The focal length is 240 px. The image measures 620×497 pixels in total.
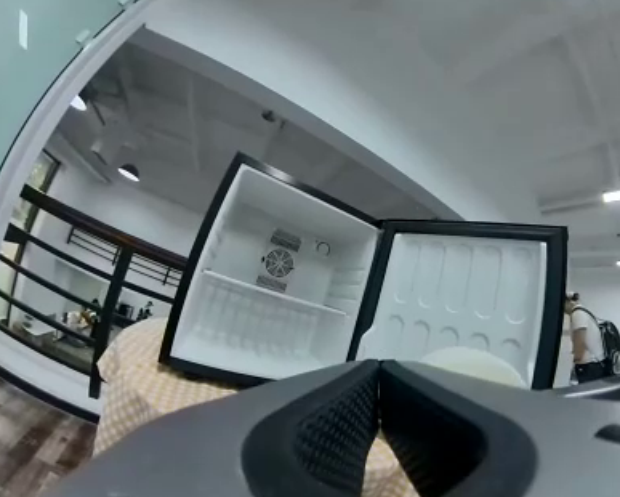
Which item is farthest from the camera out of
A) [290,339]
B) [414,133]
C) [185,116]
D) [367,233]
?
[185,116]

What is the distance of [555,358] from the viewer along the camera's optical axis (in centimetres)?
25.1

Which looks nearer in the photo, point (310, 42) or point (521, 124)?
point (310, 42)

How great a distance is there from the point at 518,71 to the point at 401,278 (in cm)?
297.7

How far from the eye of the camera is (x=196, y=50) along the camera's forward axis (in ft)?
4.300

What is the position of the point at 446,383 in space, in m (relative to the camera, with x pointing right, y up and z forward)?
(0.047, -0.051, 0.072)

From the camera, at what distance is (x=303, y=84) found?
62.26 inches

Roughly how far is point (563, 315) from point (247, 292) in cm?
74.7

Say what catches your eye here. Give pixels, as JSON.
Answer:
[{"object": "plate", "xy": [475, 364]}]

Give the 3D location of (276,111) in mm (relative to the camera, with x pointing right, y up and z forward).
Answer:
(-276, 980, 1646)

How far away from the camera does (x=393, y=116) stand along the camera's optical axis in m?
1.900

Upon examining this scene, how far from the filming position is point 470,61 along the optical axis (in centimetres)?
180.2

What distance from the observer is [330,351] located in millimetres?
618

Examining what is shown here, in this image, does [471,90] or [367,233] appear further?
[471,90]

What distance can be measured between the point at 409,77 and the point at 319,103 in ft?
4.094

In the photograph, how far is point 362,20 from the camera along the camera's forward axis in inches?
72.24

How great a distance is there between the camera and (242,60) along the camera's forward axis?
1425 millimetres

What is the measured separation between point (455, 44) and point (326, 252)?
268.1 cm
